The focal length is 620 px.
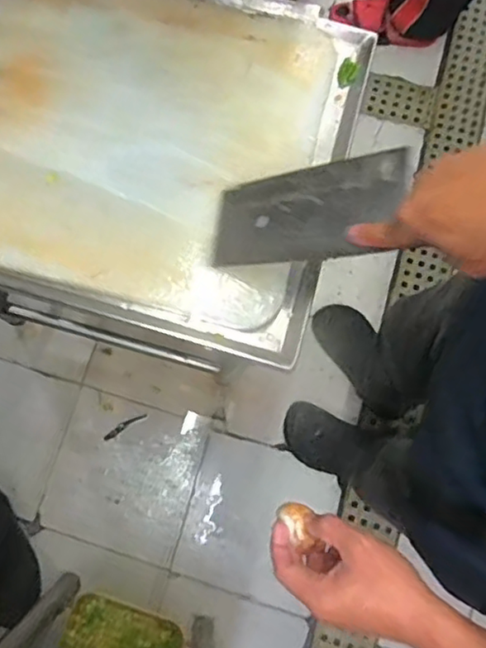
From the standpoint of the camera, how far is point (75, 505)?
4.175ft

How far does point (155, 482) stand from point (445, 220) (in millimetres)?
1044

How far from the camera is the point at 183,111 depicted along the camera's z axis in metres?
0.637

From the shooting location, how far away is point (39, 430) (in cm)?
135.8

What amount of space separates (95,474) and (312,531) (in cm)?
83.9

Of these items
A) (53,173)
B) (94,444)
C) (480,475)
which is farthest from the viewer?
(94,444)

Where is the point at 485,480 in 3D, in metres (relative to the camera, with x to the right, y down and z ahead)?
(0.184, 0.118, 0.510)

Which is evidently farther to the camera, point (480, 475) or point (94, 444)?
point (94, 444)

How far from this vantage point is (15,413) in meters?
1.349

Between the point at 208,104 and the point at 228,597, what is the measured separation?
0.999 meters

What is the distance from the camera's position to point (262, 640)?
4.178 feet

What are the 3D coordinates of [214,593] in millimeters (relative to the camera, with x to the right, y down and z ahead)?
(-66, 527, 1275)

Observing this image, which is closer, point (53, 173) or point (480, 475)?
point (480, 475)

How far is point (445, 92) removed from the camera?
1510 millimetres

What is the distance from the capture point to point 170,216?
2.020 feet

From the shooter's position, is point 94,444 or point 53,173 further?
point 94,444

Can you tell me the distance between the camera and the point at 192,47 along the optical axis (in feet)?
2.103

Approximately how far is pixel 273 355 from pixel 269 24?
0.362 metres

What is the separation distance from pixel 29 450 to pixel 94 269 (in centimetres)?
87.2

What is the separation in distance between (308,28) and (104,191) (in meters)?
0.298

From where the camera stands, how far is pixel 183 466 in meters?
1.324

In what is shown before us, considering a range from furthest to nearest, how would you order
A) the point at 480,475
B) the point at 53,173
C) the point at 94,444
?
the point at 94,444, the point at 53,173, the point at 480,475

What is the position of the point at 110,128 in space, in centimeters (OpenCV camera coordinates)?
(-14.3, -20.9, 62.7)
